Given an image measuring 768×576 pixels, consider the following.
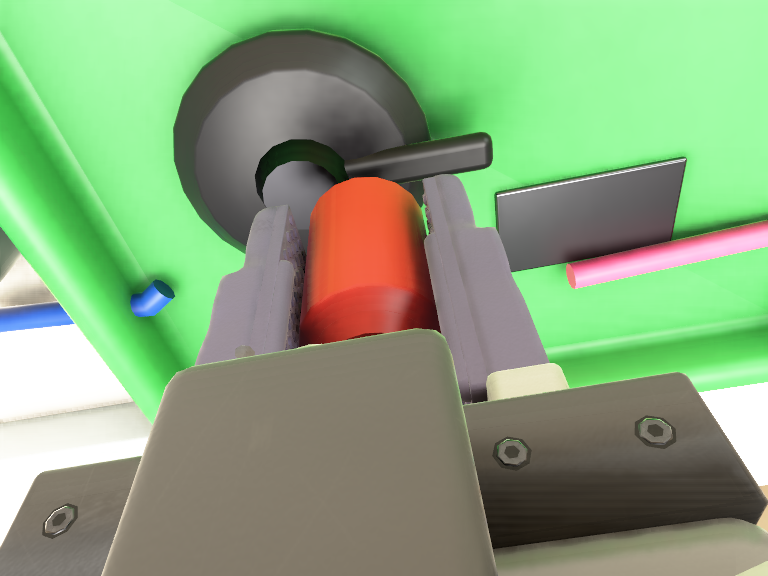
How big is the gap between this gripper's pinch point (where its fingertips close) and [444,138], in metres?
0.056

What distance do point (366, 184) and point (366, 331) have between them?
0.177 feet

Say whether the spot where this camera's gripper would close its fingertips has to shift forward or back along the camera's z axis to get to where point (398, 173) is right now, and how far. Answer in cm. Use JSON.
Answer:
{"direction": "forward", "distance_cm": 3.6}

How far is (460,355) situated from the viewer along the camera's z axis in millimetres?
95

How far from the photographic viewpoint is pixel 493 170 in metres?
0.221

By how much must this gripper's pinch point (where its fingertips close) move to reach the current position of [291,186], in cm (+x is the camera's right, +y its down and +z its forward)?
(-2.7, -1.9, 2.9)

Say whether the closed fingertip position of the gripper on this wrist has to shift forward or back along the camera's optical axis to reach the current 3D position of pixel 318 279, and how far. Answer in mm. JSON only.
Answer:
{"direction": "back", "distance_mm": 31}

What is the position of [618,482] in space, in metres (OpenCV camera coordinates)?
(0.027, 0.023, 0.062)

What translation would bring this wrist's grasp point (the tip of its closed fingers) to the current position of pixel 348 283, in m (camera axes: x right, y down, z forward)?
(-0.002, 0.016, -0.039)

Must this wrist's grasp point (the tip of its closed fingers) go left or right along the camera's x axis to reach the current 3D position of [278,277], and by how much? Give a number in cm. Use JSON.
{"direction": "left", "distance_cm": 1.9}

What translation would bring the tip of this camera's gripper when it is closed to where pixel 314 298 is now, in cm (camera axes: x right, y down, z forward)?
(-1.0, 1.9, -3.5)

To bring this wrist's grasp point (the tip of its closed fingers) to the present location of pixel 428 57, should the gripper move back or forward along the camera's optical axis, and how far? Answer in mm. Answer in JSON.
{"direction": "forward", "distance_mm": 33}

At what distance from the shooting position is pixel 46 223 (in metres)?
0.198

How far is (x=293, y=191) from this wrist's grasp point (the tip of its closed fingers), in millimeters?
43

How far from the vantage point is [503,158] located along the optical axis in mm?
218

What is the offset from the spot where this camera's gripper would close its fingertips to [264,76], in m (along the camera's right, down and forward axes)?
(-0.034, -0.053, 0.017)

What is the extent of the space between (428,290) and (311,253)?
3.5 cm

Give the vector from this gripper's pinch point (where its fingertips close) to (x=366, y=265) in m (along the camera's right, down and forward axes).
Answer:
(0.002, 0.012, -0.035)

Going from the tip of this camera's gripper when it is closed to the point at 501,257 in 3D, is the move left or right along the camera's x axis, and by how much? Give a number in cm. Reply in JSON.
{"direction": "right", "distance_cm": 3.1}

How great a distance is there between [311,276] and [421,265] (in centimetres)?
2.7
